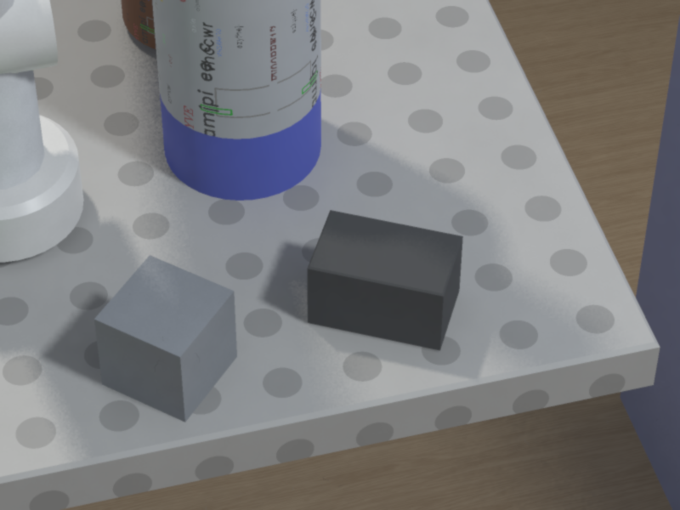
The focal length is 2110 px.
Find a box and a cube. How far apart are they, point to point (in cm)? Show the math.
Box: pixel (384, 280), depth ≈ 91.2 cm
Cube: pixel (167, 337), depth ≈ 88.1 cm
Difference in the image plane ≈ 9.4 cm
Depth difference = 91.2 - 88.1 = 3.1 cm
Distance = √(difference in the image plane² + depth difference²) = √(9.4² + 3.1²) = 9.9 cm
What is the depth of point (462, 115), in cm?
103.9
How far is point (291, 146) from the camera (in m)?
0.984
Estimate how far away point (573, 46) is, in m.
2.483
